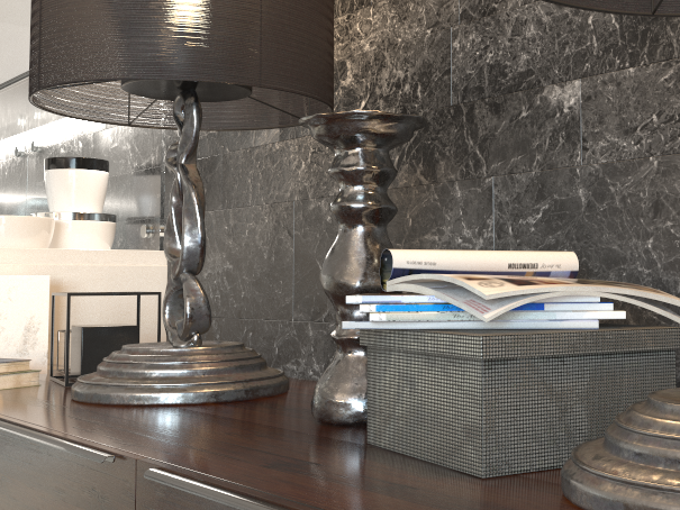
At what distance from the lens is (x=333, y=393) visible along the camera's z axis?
154cm

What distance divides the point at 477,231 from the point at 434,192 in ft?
0.49

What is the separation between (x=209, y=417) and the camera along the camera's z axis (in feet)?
5.50

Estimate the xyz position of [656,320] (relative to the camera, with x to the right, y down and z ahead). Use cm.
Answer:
(48, 10, 147)

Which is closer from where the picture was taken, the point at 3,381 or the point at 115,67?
the point at 115,67

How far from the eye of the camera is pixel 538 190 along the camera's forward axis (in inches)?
66.4

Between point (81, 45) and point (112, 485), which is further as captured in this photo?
point (81, 45)

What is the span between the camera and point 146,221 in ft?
9.70

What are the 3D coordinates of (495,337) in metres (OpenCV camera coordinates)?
(0.17, 0.09, 1.09)

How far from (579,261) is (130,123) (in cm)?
115

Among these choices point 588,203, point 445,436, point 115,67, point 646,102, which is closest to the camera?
point 445,436

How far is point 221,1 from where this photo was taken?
70.7 inches

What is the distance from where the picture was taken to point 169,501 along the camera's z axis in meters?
1.22

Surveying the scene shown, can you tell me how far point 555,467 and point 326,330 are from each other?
1.12m

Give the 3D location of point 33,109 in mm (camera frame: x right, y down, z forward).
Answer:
(-973, -470, 3319)

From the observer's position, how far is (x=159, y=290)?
9.43 feet

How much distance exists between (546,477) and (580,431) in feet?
0.30

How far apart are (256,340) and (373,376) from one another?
116cm

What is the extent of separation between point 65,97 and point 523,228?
1.06 m

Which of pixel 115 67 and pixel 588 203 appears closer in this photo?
pixel 588 203

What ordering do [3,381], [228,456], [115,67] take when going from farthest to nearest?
[3,381], [115,67], [228,456]

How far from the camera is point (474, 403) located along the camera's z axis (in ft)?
3.64

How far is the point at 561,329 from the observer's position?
1.20 meters
